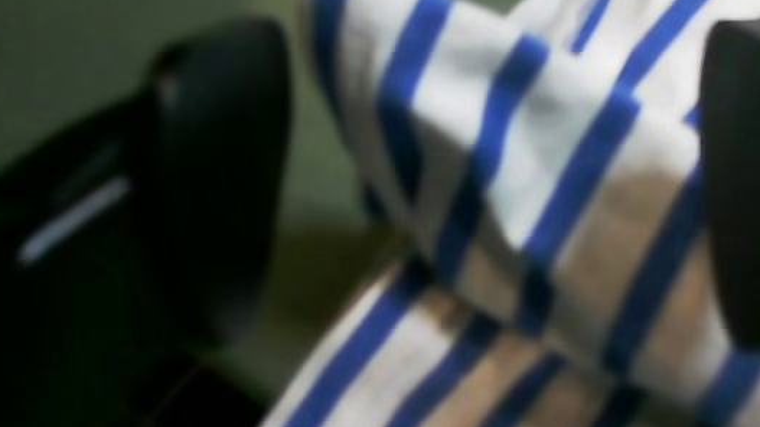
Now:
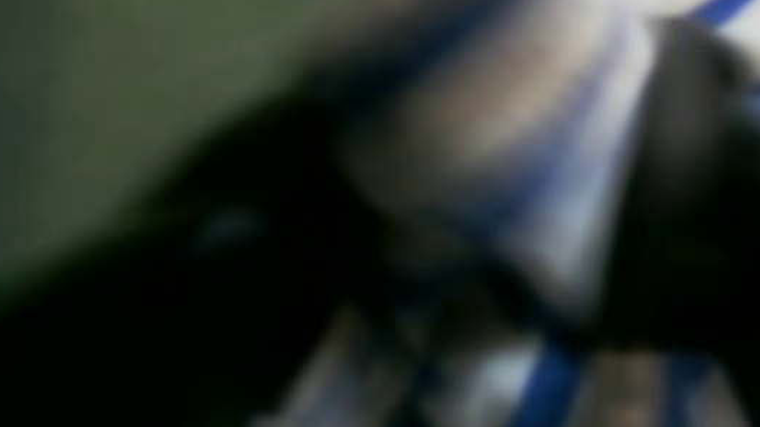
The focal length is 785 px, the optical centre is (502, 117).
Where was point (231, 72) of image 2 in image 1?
[335, 201]
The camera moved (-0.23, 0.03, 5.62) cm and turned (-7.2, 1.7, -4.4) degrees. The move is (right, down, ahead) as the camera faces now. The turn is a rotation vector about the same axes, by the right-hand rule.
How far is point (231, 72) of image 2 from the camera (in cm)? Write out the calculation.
In image 1: (335, 201)
Lens distortion: small
Without the rotation = (335, 201) rotated by (7.2, -1.7, 4.4) degrees = (309, 88)
Shift in x = 309 - 231 = 78 px
Pixels from centre = 309 - 502 = -193 px
Depth = (focal length × move right - pixels from centre × move ahead) / shift = (785 × (-0.23) - (-193) × 5.62) / 78 = (-180.55 - (-1084.66)) / 78 = 904.11 / 78 = 11.6 cm
